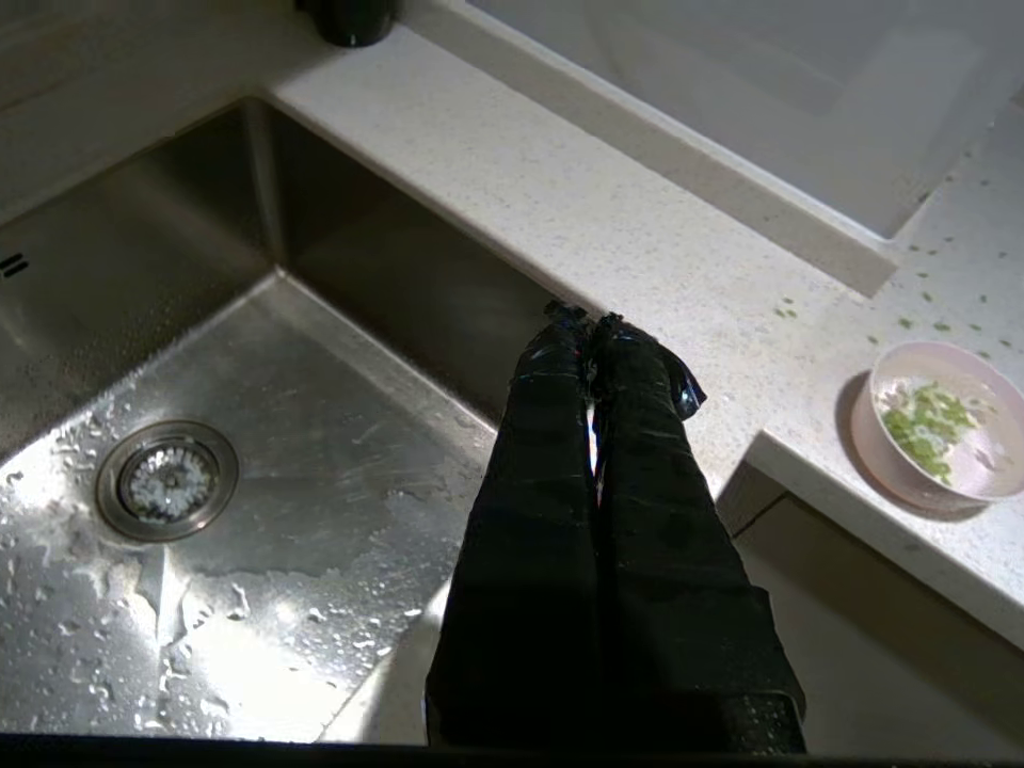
checking depth order, the drain or the bowl nearer the camera?
The bowl.
To grasp the drain, what opening width is needed?
11.3 centimeters, roughly.
